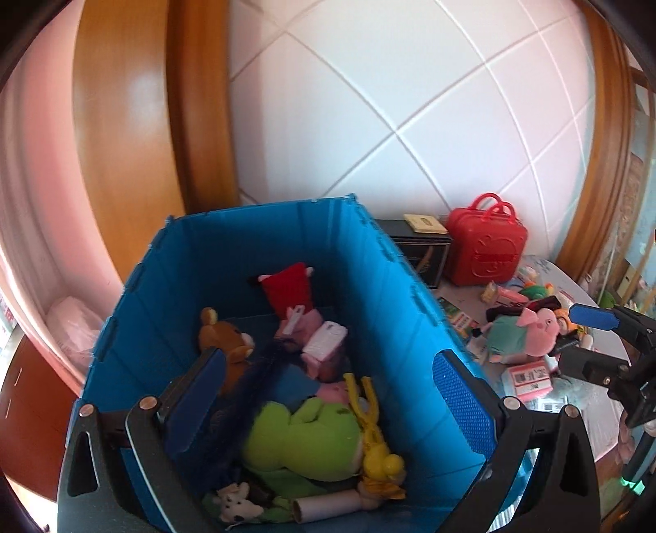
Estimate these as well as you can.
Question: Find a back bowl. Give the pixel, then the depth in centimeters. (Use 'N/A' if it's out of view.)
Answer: N/A

Question: Looking at this photo, what's the depth of the surface at <379, 101> (centimeters)?
Answer: 53.4

Question: Where in the image can you see a blue crate? (Use 'N/A' if it's out of view.)
Answer: <381, 287>

Question: Range to the surface at <390, 338> (centimeters)?
Answer: 34.2

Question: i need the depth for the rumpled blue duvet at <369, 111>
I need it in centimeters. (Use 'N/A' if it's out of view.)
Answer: N/A

